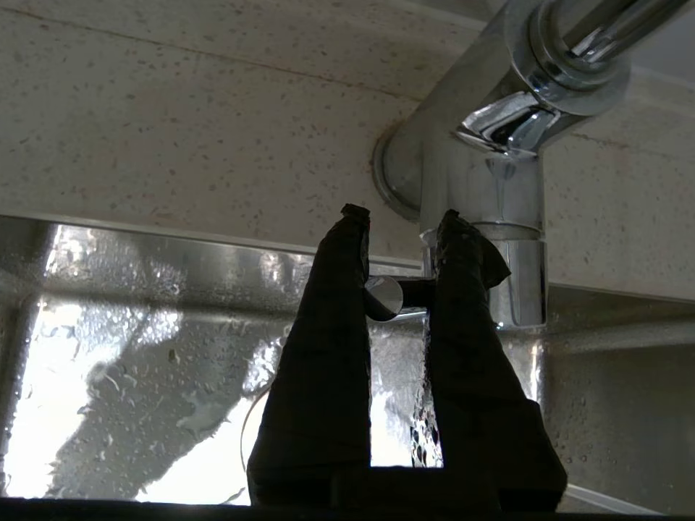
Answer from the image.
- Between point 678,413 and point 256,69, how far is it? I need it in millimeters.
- Approximately 371 mm
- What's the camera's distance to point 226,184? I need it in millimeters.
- Approximately 205 mm
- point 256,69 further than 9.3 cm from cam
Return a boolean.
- True
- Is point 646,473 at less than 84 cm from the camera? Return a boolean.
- True
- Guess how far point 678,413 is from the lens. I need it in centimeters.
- Approximately 34.5 cm
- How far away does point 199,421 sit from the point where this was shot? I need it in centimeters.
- Approximately 37.5 cm
